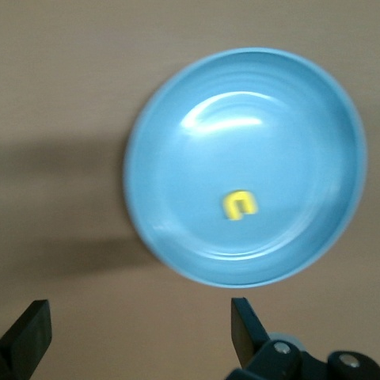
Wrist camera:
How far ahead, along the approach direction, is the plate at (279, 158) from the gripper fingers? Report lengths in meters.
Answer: 0.11 m
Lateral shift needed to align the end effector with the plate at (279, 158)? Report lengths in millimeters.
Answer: Right 115 mm
